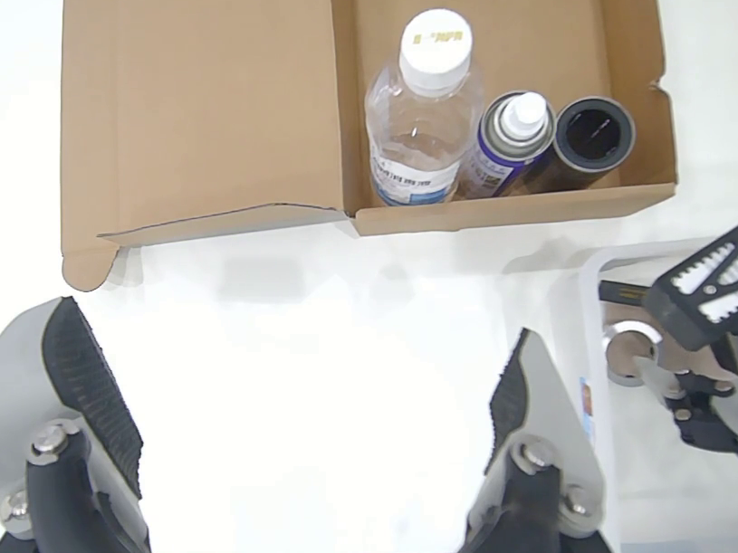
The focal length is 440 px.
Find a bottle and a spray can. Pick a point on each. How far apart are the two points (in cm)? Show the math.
Bottle: pixel (426, 101), depth ≈ 20.7 cm
Spray can: pixel (514, 134), depth ≈ 24.8 cm
Offset across the image ≈ 6.2 cm
Depth offset = 24.8 - 20.7 = 4.1 cm
Total distance = √(offset across the image² + depth offset²) = √(6.2² + 4.1²) = 7.4 cm
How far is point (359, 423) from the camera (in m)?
0.37
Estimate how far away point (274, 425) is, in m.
0.38
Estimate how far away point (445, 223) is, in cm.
32.6
